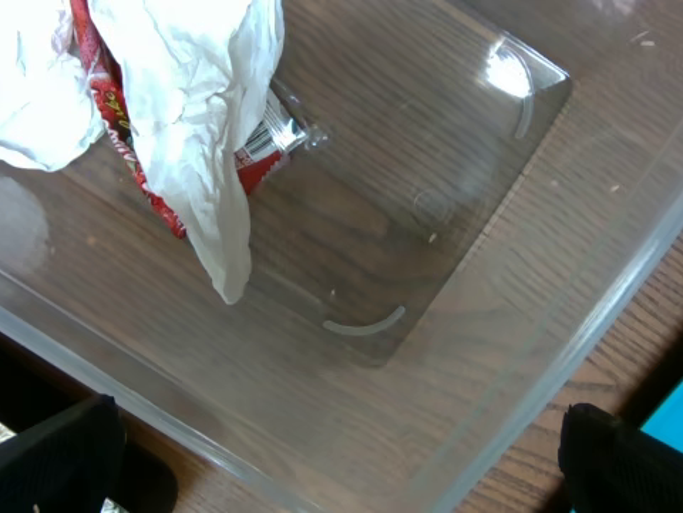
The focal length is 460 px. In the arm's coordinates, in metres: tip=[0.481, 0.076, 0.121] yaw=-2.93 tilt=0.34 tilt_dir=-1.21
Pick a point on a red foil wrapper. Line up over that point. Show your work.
Red foil wrapper: at (121, 136)
Going straight down, the gripper lands at: (355, 297)
Gap right in the image ≈ -0.089 m
Gap up in the image ≈ 0.068 m
Image right, in the arm's axes = (cos(yaw), sin(yaw)) = (cos(-2.93), sin(-2.93)) = (-0.978, -0.210)
Image up, in the arm's axes = (-sin(yaw), cos(yaw)) = (0.210, -0.978)
Move = gap right × image right + gap up × image up = -0.089 × (-0.978, -0.210) + 0.068 × (0.210, -0.978) = (0.101, -0.048) m
New position = tip + move = (0.481, 0.076) + (0.101, -0.048) = (0.582, 0.028) m
Distance to move = √(0.101² + (-0.048)²) = 0.112 m
Lined up to begin with (within 0.02 m)? 0.112 ≥ 0.02, so no
